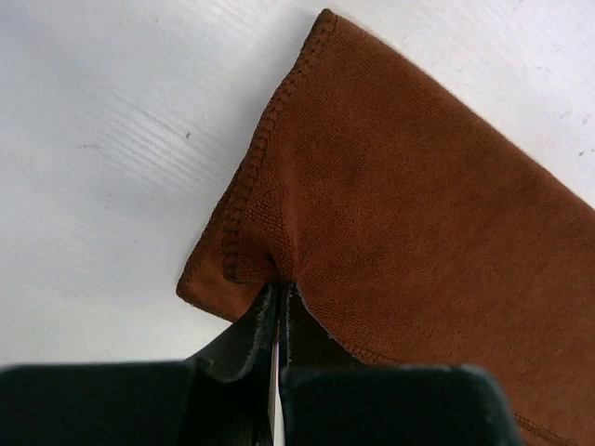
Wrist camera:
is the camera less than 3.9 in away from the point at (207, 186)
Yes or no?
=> no
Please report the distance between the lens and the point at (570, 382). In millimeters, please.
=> approximately 251 mm
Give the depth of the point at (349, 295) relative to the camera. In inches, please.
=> approximately 7.5 in
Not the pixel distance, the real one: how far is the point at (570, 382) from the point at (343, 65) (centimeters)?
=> approximately 26.4 cm
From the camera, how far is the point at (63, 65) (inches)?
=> approximately 5.9 in
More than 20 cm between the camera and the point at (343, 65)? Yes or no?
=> no
